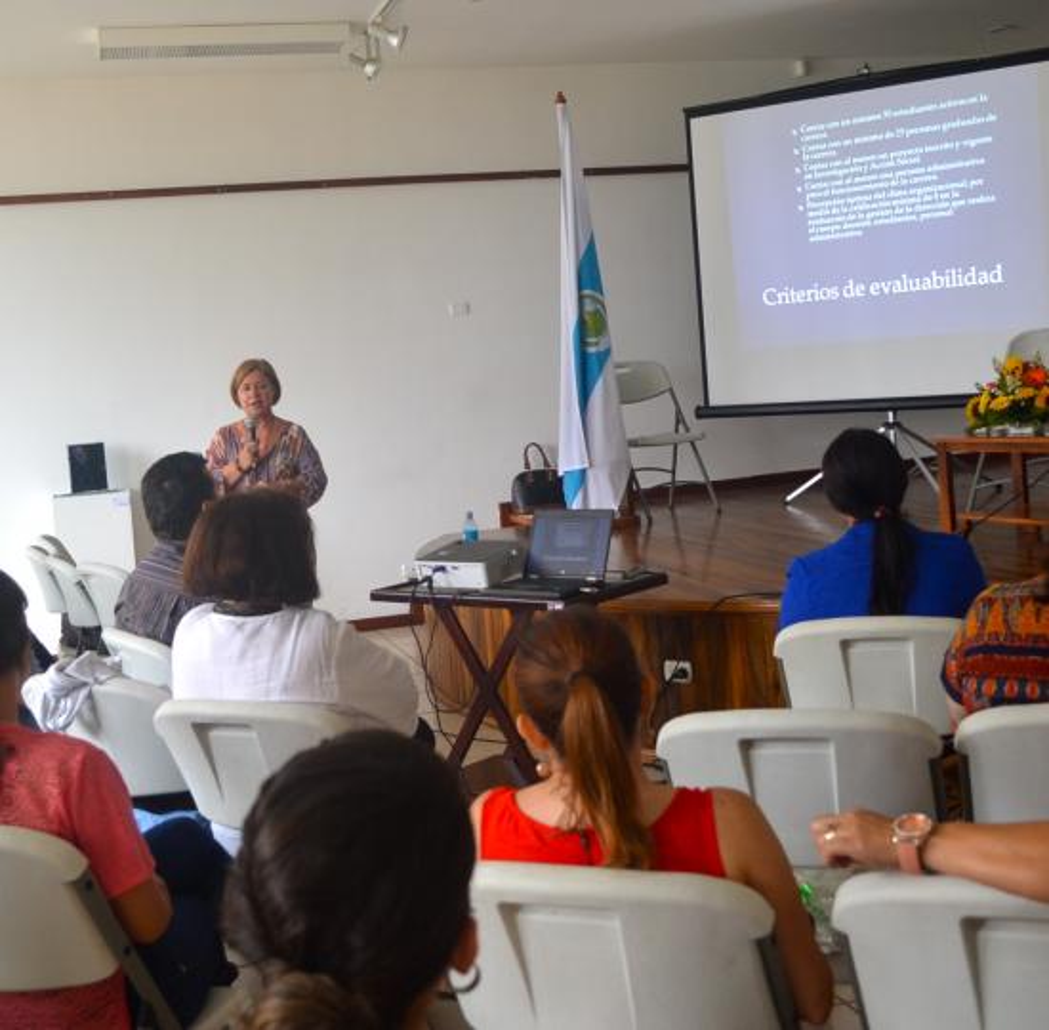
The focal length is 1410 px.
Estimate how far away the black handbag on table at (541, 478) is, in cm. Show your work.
Endpoints: (532, 441), (532, 514)
Physical span ≈ 36.6 cm
Span in the image = 514 - 441 = 73 px
Distance = focal length * physical span / span in the image = 1410 * 36.6 / 73 = 706.9 cm
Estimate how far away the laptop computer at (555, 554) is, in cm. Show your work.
Endpoints: (496, 585), (601, 585)
Physical span ≈ 31.6 cm
Span in the image = 601 - 496 = 105 px
Distance = focal length * physical span / span in the image = 1410 * 31.6 / 105 = 424.3 cm
